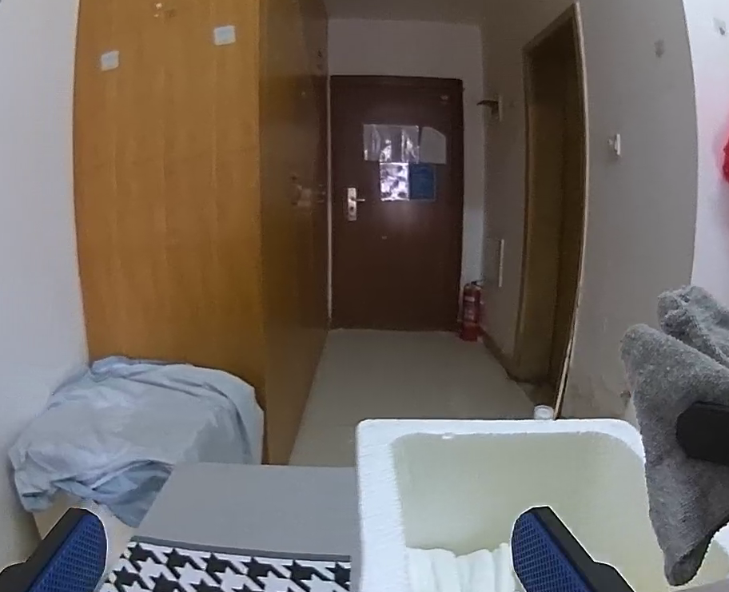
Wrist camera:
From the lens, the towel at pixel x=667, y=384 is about 14.9 cm away.
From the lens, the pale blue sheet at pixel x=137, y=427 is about 106.7 cm away.
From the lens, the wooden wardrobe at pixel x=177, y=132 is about 128.2 cm away.
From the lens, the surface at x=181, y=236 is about 134.1 cm away.
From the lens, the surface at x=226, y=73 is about 125.3 cm away.
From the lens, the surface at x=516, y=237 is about 298.3 cm away.
